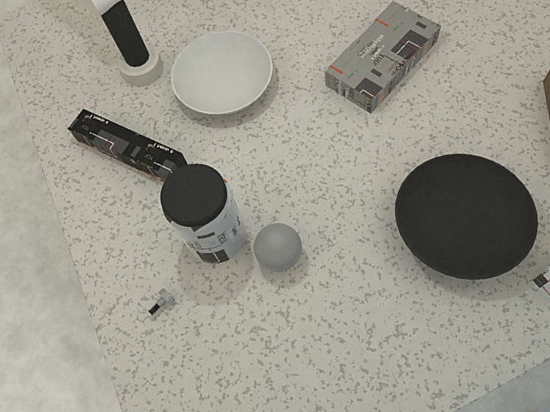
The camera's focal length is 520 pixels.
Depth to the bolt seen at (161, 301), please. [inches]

28.0 in

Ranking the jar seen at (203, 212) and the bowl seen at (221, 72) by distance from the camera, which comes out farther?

The bowl

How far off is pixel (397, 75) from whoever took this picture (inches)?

31.7 in

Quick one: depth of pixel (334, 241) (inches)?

29.1 in

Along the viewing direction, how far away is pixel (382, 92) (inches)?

31.5 in

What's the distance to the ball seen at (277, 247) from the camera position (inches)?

26.6 in

